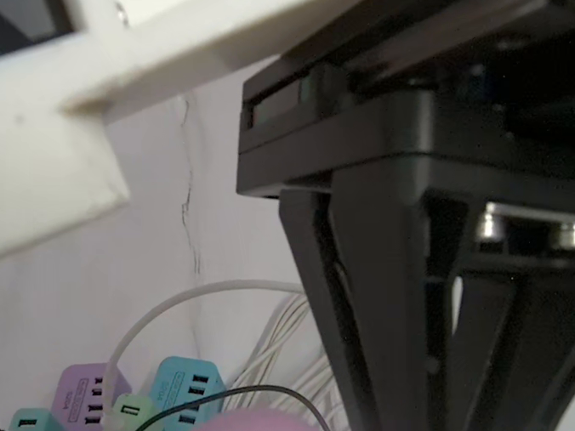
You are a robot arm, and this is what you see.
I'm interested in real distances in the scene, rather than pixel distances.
| straight-line distance the spot at column 534, row 418 to the spot at column 531, row 245 | 3.3 cm |
| the spot at column 531, row 245 depth from viewpoint | 10.6 cm |
| estimated depth of the spot at column 20, row 4 | 6.5 cm |
| how much farther the spot at column 69, row 371 is than the spot at column 534, row 418 | 33.4 cm |
| estimated 3D distance, the spot at column 20, row 4 to the spot at column 374, row 181 | 5.4 cm |
| less depth (the spot at column 265, row 180 vs the spot at column 77, row 112) | the spot at column 77, row 112 |
| distance between the spot at column 265, row 180 and the spot at column 77, row 112 | 5.9 cm |
